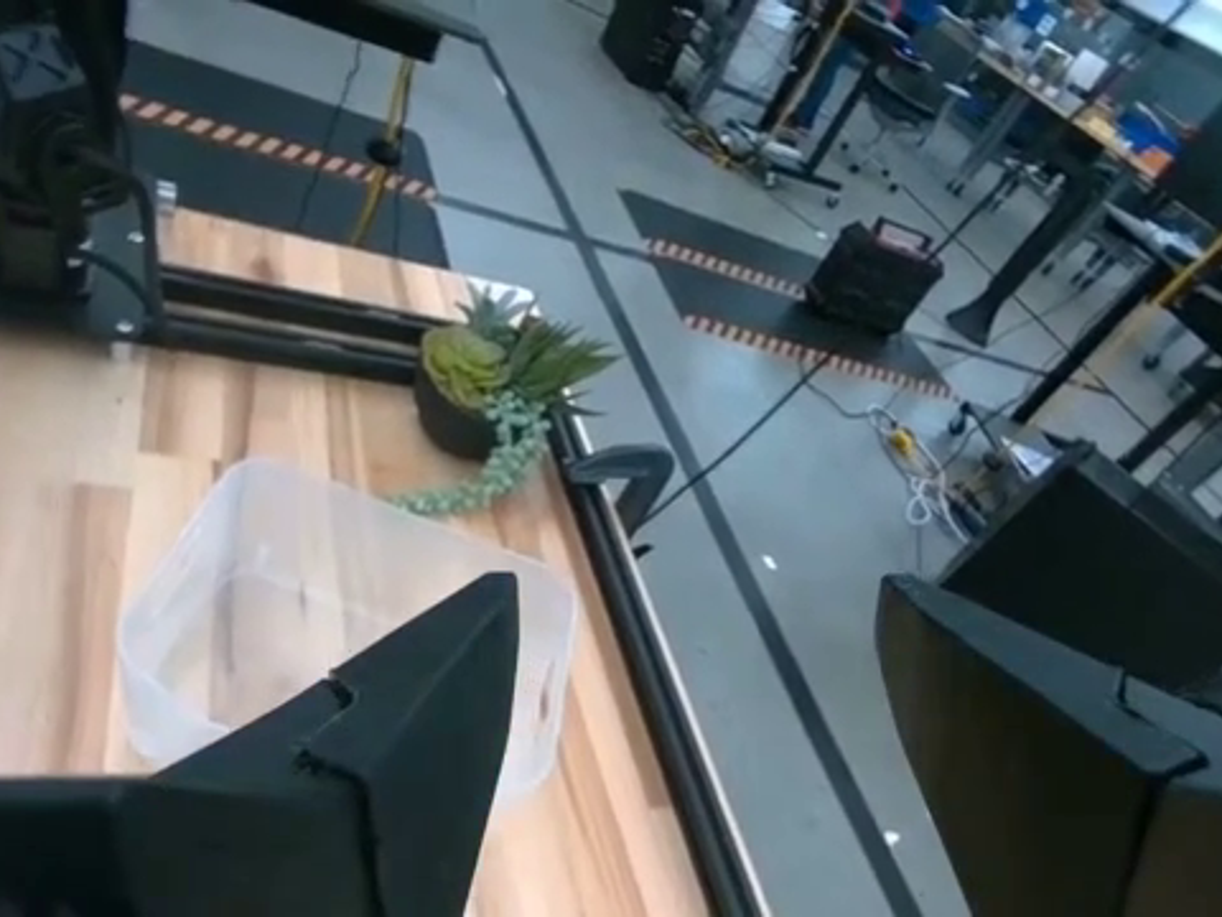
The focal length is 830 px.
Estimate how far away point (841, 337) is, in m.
3.51
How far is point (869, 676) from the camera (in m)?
2.04
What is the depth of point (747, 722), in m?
1.76
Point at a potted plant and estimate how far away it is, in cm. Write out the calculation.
Pixel: (502, 365)
Opposite edges: (417, 372), (543, 449)
Size in pixels = √((543 - 417)² + (449 - 372)²) = 148 px
Real size ≈ 10.6 cm
Distance from the camera = focal length · real size / size in pixels = 830 · 10.6 / 148 = 59.4 cm
